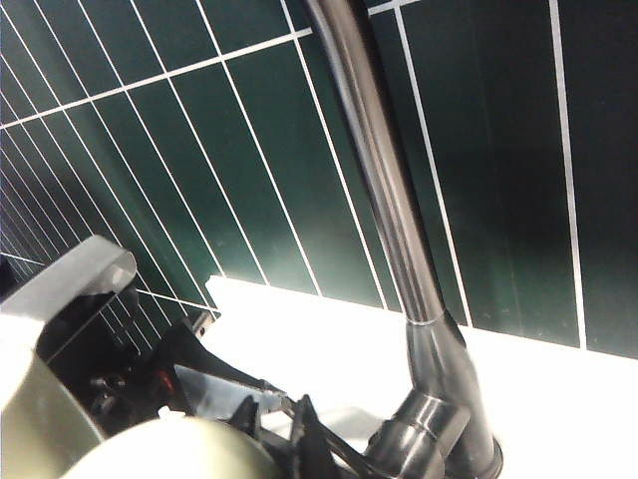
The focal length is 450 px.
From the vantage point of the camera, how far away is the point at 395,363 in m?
0.414

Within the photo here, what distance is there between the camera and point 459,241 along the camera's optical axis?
0.314 m

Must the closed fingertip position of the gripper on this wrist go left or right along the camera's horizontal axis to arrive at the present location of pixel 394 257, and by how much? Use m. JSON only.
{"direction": "right", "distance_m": 0.045}

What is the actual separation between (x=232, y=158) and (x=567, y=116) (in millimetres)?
276

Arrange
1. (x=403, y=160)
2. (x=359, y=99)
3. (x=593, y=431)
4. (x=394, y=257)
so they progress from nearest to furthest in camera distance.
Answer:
(x=359, y=99) → (x=403, y=160) → (x=394, y=257) → (x=593, y=431)

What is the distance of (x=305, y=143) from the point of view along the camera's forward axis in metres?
0.350

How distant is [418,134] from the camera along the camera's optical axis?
0.286m

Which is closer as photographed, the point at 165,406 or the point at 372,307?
the point at 165,406

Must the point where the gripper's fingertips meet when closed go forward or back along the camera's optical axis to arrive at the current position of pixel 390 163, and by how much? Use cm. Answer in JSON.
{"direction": "forward", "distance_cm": 11.4}

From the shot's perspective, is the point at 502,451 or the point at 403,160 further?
the point at 502,451

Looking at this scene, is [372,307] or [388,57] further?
[372,307]

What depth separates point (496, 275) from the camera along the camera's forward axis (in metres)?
0.312

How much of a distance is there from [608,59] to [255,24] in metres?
0.217

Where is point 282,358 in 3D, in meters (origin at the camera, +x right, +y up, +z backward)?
(-0.045, -0.128, -0.481)

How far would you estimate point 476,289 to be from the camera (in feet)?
1.080

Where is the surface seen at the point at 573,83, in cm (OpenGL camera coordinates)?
(12.1, 7.5, -22.1)

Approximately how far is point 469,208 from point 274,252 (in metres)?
0.222

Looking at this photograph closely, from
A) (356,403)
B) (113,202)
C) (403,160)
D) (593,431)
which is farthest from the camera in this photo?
(113,202)

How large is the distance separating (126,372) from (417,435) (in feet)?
0.571

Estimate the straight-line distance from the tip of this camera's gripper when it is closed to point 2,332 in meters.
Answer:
0.154

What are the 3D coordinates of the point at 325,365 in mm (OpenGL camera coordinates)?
(1, -127, -451)

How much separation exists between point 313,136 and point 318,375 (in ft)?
0.771

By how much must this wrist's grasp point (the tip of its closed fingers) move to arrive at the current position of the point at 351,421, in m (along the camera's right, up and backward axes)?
(0.032, -0.118, -0.290)

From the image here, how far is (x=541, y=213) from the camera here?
269 millimetres

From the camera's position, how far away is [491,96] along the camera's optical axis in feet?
0.811

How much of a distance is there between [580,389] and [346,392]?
19.0cm

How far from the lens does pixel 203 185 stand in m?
0.468
